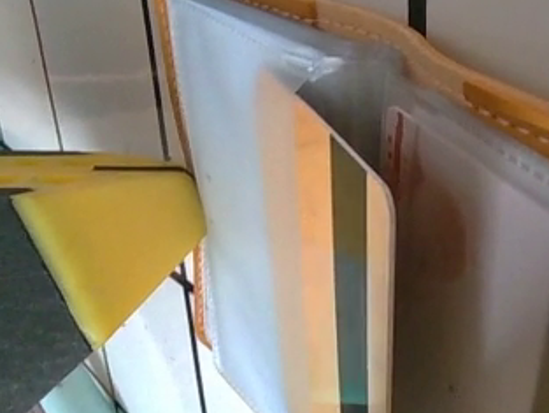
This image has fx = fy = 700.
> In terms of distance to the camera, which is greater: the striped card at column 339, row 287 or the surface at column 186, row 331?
surface at column 186, row 331
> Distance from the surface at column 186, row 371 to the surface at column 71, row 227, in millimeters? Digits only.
103
